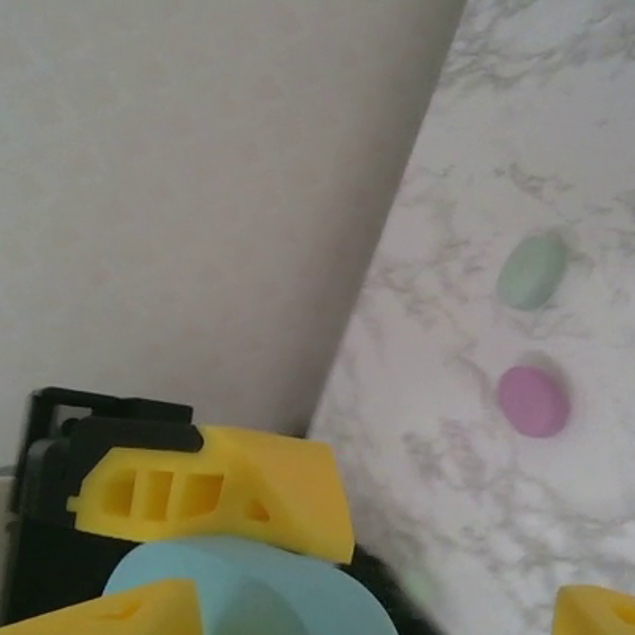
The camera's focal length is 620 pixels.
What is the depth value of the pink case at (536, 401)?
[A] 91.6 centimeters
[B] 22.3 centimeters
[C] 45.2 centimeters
C
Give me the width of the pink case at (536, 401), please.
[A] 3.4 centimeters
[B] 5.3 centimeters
B
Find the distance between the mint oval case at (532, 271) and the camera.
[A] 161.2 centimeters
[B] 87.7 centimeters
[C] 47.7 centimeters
C
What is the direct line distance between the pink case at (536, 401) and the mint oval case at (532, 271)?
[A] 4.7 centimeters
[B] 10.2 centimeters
B
